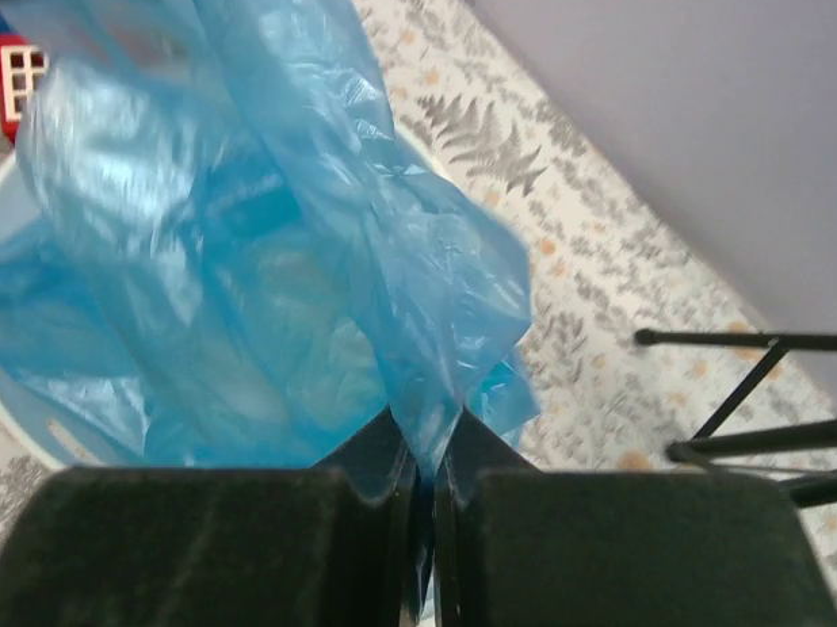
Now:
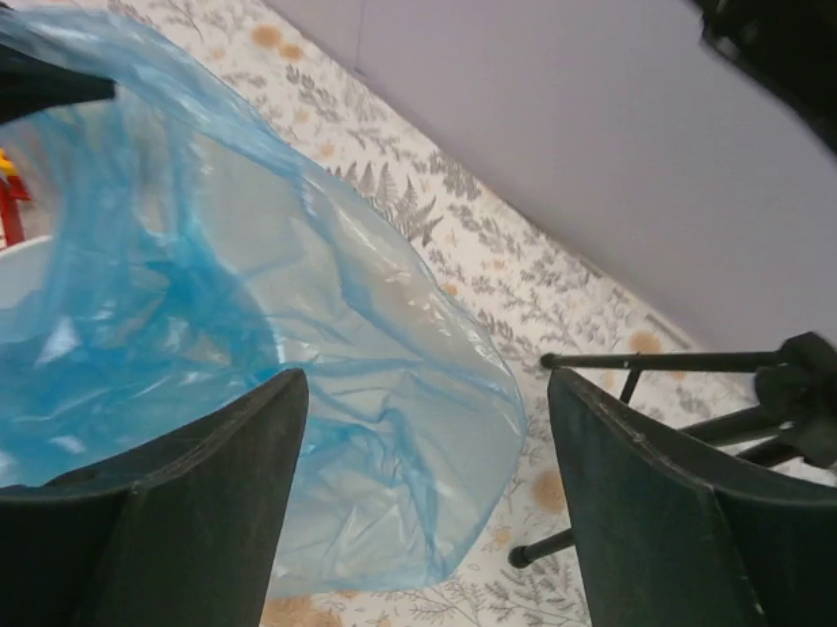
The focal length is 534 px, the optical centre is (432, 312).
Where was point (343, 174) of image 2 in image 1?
[446, 103]
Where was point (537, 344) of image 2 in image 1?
[632, 318]
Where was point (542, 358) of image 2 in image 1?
[637, 332]
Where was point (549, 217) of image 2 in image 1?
[655, 187]
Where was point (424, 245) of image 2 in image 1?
[524, 195]
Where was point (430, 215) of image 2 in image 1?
[532, 165]
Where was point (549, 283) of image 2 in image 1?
[648, 257]
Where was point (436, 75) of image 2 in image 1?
[565, 13]
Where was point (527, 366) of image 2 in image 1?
[620, 339]
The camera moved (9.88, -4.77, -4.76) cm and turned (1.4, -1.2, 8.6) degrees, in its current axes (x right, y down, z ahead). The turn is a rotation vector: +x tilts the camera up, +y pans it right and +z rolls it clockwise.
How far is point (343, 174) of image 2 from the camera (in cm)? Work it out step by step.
In image 1: (446, 103)
Lens distortion: small
Corrected for the turn = (446, 103) rotated by (-1.4, 1.2, -8.6) degrees = (427, 117)
Disparity in x = 427 - 343 = 84 px
Pixels from centre = 427 - 432 = -5 px
Depth = (focal length · move right - pixels from centre · move ahead) / disparity = (534 · 9.88 - (-5) · (-4.76)) / 84 = (5275.92 - 23.8) / 84 = 5252.12 / 84 = 62.5 cm
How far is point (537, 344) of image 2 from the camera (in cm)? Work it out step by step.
In image 1: (632, 318)
Lens distortion: small
Corrected for the turn = (632, 318) rotated by (-1.4, 1.2, -8.6) degrees = (644, 300)
Disparity in x = 644 - 537 = 107 px
Pixels from centre = 644 - 432 = 212 px
Depth = (focal length · move right - pixels from centre · move ahead) / disparity = (534 · 9.88 - 212 · (-4.76)) / 107 = (5275.92 - (-1009.12)) / 107 = 6285.04 / 107 = 58.7 cm
